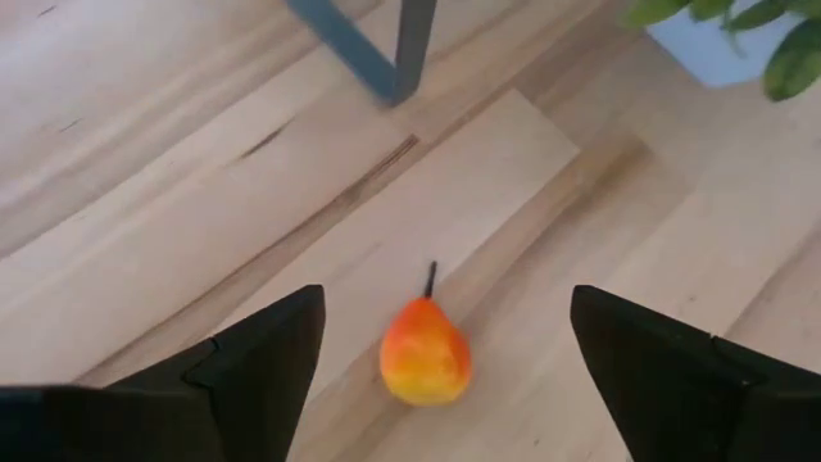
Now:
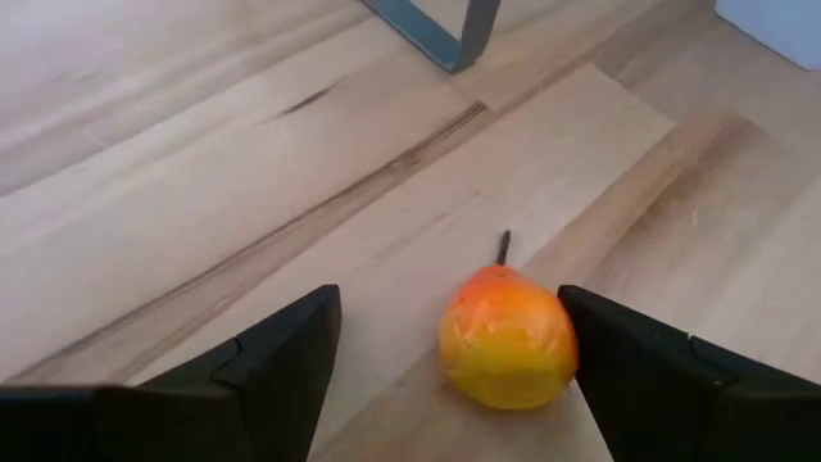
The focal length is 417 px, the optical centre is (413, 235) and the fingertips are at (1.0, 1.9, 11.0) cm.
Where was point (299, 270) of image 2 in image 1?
[265, 296]
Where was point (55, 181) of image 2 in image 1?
[65, 227]
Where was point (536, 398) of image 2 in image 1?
[443, 400]
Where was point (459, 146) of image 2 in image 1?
[395, 180]
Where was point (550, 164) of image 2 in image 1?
[469, 195]
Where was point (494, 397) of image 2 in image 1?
[414, 399]
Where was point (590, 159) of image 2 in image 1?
[500, 190]
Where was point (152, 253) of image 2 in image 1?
[153, 287]
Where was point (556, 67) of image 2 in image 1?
[485, 94]
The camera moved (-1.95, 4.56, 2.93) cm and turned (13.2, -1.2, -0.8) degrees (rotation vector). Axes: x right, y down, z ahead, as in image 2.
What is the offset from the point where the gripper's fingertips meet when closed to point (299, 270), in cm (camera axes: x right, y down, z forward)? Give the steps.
Same point in image 1: (265, 296)
Lens distortion: small
Corrected for the turn = (265, 296) rotated by (-13.2, 1.2, 0.8) degrees = (264, 396)
Disparity in y = 396 − 270 = 126 px
Pixels from centre = 396 − 235 = 161 px
Depth = (focal length × move down − pixels from centre × move ahead) ÷ disparity = (417 × 4.56 − 161 × 2.93) ÷ 126 = (1901.52 − 471.73) ÷ 126 = 1429.79 ÷ 126 = 11.3 cm
Right of the camera = (x − centre x) × depth ÷ focal length = (299 − 413) × 11.3 ÷ 417 = -3.1 cm
Down from the camera = (y − centre y) × depth ÷ focal length = (270 − 235) × 11.3 ÷ 417 = 0.9 cm
From the fingertips = (right, down, depth) − fingertips = (-3.1, 0.9, 11.3) − (1.0, 1.9, 11.0) = (-4.1, -1.0, 0.3) cm
Between the fingers? maybe
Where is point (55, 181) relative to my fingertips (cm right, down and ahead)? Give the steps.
Same point in image 1: (65, 227)
Lens distortion: small
Corrected for the turn = (65, 227) rotated by (-13.2, 1.2, 0.8) degrees = (72, 319)
Disparity in y = 319 − 181 = 138 px
Pixels from centre = 319 − 235 = 84 px
Depth = (focal length × move down − pixels from centre × move ahead) ÷ disparity = (417 × 4.56 − 84 × 2.93) ÷ 138 = (1901.52 − 246.12) ÷ 138 = 1655.4 ÷ 138 = 12.0 cm
Right of the camera = (x − centre x) × depth ÷ focal length = (55 − 413) × 12.0 ÷ 417 = -10.3 cm
Down from the camera = (y − centre y) × depth ÷ focal length = (181 − 235) × 12.0 ÷ 417 = -1.6 cm
From the fingertips = (right, down, depth) − fingertips = (-10.3, -1.6, 12.0) − (1.0, 1.9, 11.0) = (-11.3, -3.5, 1.0) cm
Between the fingers? no
